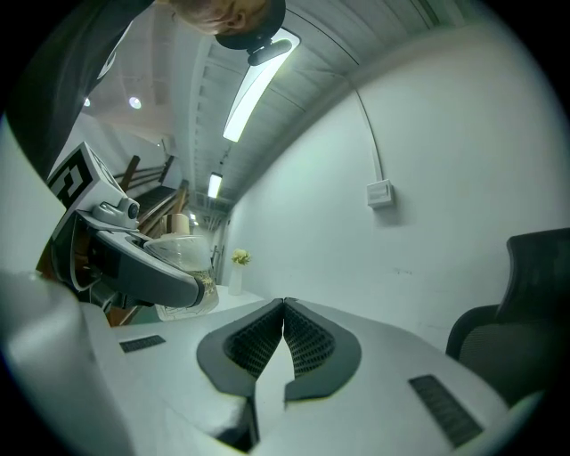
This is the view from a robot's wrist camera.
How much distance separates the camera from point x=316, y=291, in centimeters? 59.6
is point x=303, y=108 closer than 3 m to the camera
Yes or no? Yes
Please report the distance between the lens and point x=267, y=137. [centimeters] 172.2
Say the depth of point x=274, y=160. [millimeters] 1682
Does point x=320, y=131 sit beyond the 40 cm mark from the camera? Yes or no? Yes
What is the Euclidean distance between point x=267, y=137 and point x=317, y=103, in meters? 0.855
